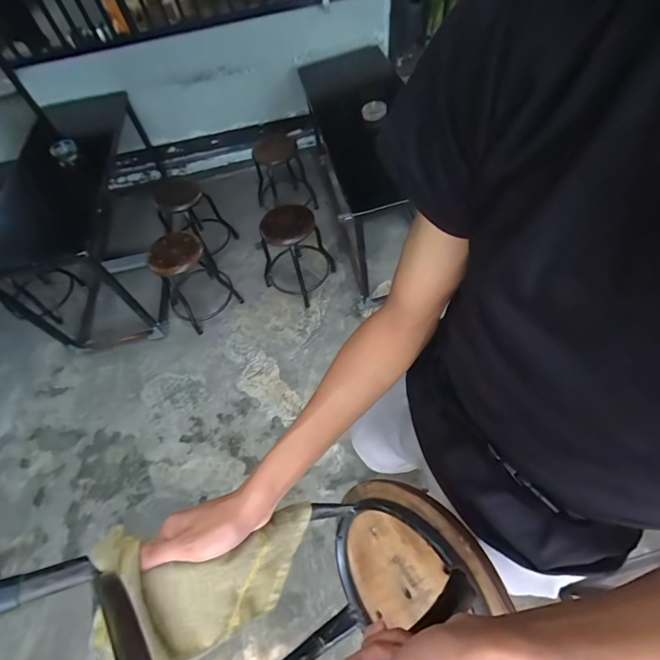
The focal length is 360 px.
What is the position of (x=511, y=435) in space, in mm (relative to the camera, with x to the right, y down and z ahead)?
(151, 88, 301)

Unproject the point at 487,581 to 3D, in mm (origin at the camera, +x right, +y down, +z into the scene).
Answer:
(153, 245, 351)

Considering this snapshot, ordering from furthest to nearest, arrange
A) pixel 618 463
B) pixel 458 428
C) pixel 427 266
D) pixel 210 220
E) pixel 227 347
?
pixel 210 220 > pixel 227 347 > pixel 458 428 > pixel 427 266 > pixel 618 463

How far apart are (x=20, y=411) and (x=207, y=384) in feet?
2.541

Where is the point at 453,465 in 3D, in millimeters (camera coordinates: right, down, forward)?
(141, 155, 411)

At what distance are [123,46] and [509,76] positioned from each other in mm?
2138

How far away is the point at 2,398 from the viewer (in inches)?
61.69

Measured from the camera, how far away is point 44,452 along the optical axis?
1.465 metres

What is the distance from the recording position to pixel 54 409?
5.075 ft

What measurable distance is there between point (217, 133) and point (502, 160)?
2.472 metres

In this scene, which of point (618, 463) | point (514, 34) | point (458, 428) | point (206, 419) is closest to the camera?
point (514, 34)

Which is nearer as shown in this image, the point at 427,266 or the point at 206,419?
the point at 427,266

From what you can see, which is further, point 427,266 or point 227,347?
point 227,347

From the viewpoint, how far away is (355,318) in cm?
172.5

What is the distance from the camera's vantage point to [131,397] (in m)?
1.557

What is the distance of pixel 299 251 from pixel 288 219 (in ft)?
0.949

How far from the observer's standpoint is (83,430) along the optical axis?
1.510 metres

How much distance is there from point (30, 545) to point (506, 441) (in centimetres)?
170.5

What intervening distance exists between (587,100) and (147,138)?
250.3 centimetres

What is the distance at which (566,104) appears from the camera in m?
0.180

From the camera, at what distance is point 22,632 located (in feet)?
3.808

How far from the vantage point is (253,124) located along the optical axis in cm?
225.3

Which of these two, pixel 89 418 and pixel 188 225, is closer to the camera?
pixel 89 418
